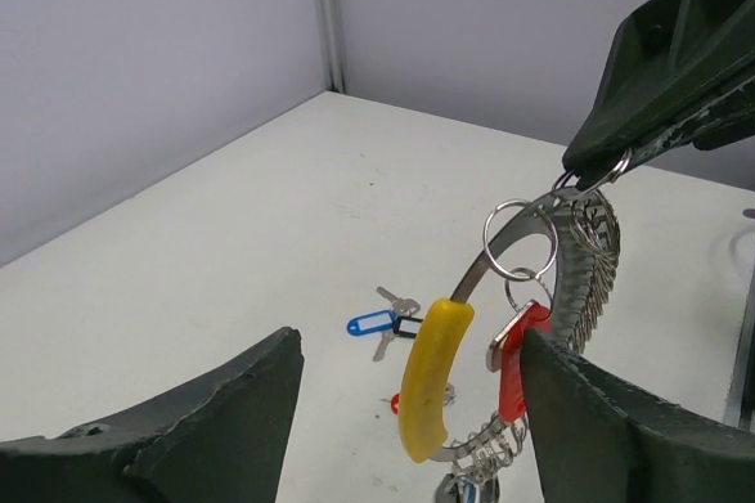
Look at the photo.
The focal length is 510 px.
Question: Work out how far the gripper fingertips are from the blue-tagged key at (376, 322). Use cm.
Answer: 32.5 centimeters

